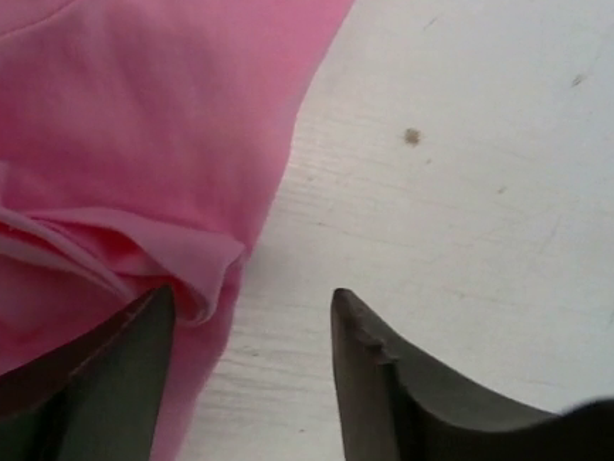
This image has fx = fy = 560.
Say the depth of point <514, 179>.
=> Approximately 216 millimetres.
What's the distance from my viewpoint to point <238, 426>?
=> It's about 195 millimetres away.
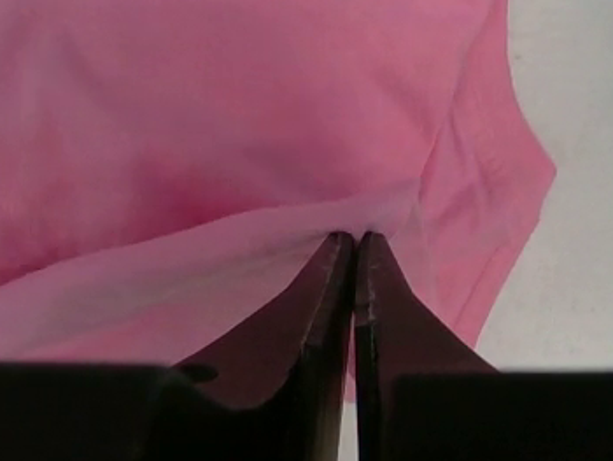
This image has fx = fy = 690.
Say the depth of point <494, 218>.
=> Approximately 278 millimetres.
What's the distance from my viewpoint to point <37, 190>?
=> It's about 253 millimetres away.
